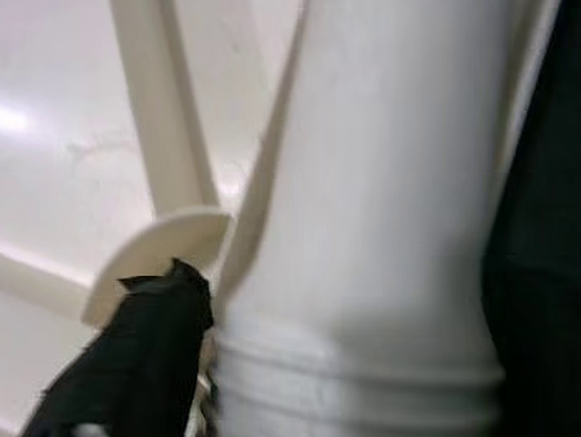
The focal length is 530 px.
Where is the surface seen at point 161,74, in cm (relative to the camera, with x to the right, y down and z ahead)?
(-3.8, -4.3, 16.0)

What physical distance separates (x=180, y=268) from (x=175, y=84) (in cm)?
8.4

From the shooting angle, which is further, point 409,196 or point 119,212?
point 119,212

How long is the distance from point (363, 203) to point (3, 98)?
0.161 metres

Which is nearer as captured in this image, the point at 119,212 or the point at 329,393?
the point at 329,393

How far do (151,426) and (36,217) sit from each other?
0.410 ft

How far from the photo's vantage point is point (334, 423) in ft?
0.218

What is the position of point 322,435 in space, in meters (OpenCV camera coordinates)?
(0.004, 0.028, 0.067)

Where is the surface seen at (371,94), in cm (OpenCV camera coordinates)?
(1.3, -1.9, 8.2)

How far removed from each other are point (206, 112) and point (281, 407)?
10.7 cm

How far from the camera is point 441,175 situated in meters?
0.080

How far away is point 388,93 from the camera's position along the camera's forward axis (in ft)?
0.267

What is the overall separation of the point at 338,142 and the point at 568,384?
47mm

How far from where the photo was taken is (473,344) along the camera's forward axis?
7.2cm

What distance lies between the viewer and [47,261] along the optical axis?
16.5 cm

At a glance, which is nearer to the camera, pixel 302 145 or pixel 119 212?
pixel 302 145

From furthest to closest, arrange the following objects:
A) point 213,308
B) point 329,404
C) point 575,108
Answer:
point 575,108 → point 213,308 → point 329,404

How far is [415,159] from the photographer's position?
0.260ft

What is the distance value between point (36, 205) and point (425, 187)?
0.461 ft

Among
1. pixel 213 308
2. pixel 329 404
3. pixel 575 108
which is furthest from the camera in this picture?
pixel 575 108

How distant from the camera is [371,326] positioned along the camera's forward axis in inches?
2.78

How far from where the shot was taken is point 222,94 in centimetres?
15.6

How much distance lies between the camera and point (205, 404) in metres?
0.079
